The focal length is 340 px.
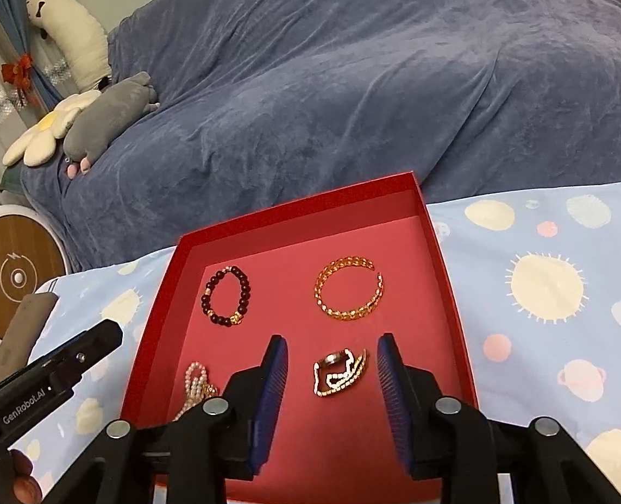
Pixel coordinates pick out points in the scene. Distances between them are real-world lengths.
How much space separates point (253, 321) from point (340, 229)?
11.7 centimetres

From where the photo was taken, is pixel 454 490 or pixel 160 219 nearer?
pixel 454 490

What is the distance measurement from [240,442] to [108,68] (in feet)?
6.131

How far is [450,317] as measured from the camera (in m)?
0.195

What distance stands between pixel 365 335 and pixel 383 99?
1.819 feet

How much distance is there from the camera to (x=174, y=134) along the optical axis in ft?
2.678

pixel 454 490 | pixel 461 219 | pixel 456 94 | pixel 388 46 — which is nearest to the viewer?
pixel 454 490

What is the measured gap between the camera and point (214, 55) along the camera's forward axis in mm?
1001

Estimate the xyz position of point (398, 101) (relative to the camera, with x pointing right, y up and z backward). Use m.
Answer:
(0.177, 0.311, -0.623)

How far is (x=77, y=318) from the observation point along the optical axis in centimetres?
39.2

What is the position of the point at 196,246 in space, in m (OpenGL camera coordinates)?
(-0.121, 0.006, -0.342)

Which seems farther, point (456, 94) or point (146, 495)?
point (456, 94)

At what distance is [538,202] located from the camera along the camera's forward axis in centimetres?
26.3

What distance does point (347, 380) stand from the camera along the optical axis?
21.0 cm

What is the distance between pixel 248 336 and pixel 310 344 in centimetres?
6.0

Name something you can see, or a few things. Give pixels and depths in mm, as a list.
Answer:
- planet-print cloth [603, 338]: 161 mm
- red box [445, 283]: 194 mm

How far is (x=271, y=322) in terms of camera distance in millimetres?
278

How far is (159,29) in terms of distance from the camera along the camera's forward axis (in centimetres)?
110.0
